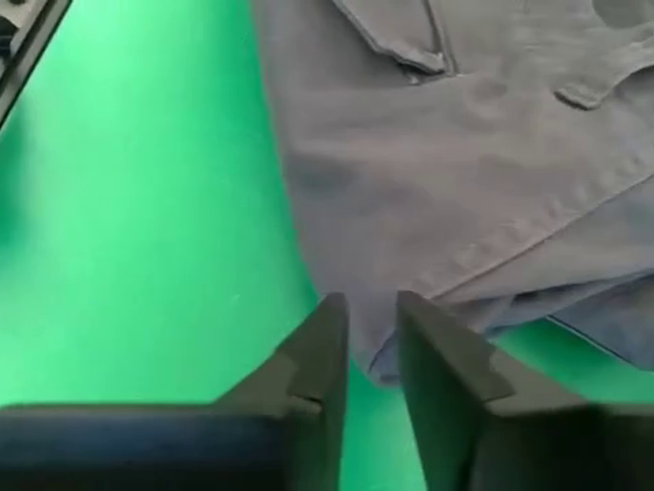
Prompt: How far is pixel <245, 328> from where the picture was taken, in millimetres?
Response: approximately 190 millimetres

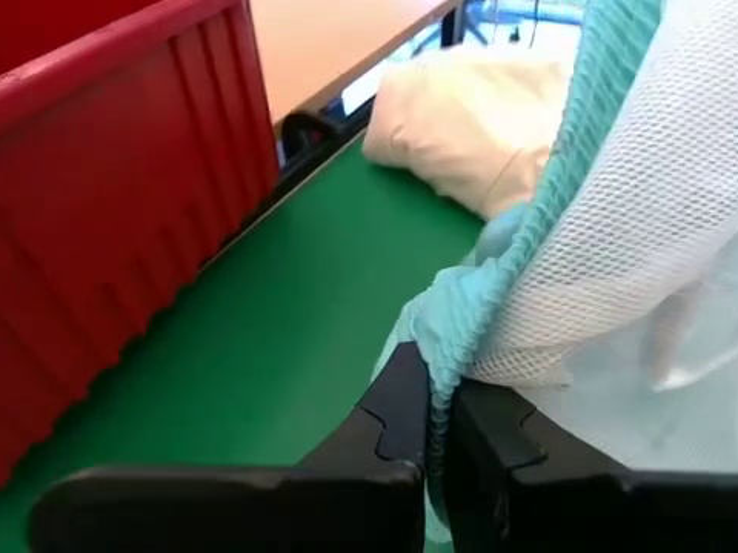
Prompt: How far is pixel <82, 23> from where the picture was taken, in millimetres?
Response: approximately 506 millimetres

